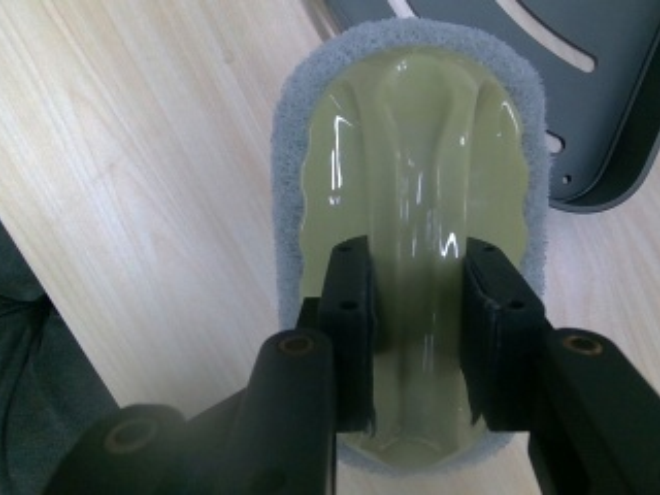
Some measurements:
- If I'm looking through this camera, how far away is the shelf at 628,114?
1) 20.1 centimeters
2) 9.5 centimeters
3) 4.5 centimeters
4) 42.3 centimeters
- 1
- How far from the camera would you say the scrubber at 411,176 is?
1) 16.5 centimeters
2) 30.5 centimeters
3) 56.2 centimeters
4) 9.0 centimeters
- 4
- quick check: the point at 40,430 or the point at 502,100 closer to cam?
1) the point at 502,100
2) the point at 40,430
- 1
